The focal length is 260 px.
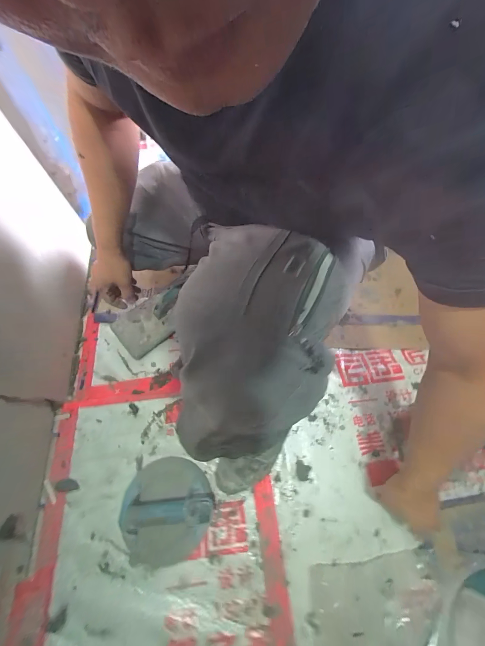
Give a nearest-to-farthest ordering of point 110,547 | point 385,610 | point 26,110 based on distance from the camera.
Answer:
point 385,610 → point 110,547 → point 26,110

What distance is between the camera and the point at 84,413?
67.3cm

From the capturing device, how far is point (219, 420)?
0.776ft

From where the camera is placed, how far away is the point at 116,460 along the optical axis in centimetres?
62.1

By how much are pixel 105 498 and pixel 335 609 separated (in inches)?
20.38

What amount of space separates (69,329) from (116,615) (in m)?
0.649

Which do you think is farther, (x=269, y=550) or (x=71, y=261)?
(x=71, y=261)

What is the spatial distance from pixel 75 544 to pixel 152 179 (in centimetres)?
78.6

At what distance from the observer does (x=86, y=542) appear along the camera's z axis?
55.9 centimetres

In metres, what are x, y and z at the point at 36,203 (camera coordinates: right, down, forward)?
(-0.518, -0.302, 0.663)

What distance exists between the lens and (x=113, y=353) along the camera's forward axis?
773 mm

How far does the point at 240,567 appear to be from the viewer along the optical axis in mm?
541

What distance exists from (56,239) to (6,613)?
2.748 feet

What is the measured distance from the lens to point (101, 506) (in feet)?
1.933

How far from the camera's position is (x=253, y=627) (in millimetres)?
498

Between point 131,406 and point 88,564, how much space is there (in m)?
0.318

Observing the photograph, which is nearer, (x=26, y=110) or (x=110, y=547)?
(x=110, y=547)

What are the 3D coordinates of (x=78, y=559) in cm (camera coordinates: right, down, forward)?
(-34.2, 49.3, 54.8)

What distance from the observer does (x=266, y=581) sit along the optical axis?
530mm

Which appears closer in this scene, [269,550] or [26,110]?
[269,550]

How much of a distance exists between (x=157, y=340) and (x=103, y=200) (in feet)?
1.291

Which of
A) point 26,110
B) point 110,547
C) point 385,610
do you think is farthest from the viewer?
point 26,110

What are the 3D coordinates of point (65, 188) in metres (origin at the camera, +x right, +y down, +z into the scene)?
(-0.542, -0.413, 0.805)
